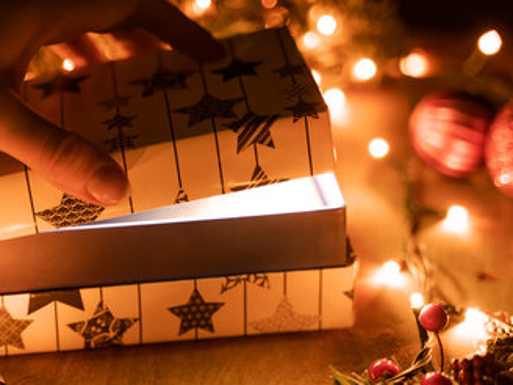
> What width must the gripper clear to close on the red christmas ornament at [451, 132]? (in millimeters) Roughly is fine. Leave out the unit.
49
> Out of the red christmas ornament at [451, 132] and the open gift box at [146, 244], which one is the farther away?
red christmas ornament
